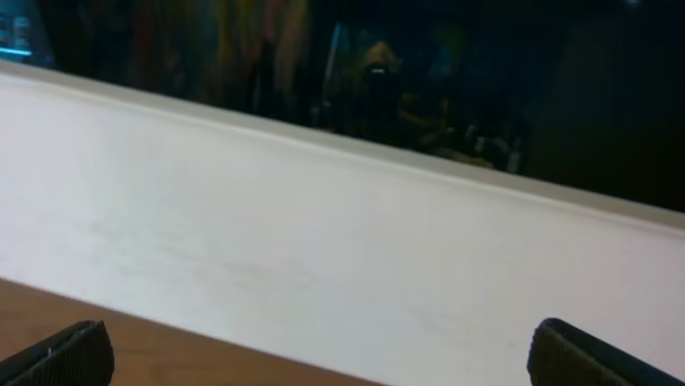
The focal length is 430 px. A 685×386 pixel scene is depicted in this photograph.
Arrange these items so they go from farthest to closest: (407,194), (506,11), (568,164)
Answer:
(568,164), (506,11), (407,194)

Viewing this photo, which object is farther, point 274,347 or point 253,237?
point 274,347

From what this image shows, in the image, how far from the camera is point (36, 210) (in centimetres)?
69.0

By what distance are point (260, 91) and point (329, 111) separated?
0.128 meters

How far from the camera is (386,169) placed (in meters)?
0.632

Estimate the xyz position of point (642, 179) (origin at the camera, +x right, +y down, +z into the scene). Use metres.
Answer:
(0.488, -0.021, 0.727)

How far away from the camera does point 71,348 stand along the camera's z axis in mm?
75

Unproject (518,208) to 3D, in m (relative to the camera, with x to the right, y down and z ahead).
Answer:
(0.252, 0.023, 0.634)

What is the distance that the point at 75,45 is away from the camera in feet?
2.288

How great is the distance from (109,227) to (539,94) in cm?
73.9

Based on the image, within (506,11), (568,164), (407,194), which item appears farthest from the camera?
(568,164)

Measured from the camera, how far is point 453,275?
66.6cm

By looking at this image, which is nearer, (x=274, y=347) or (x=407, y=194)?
(x=407, y=194)

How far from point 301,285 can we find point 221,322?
0.520ft

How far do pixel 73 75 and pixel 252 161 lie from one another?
360mm

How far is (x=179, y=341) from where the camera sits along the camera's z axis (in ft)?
2.288

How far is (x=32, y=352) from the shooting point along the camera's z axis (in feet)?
0.226

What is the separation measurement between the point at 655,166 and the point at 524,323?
333mm

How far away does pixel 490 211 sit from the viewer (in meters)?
0.637

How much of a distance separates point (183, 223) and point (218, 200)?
72 millimetres

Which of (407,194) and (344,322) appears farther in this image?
(344,322)

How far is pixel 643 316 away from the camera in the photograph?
2.181 ft

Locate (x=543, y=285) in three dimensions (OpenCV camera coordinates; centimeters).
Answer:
(30.1, 13.9, 66.0)
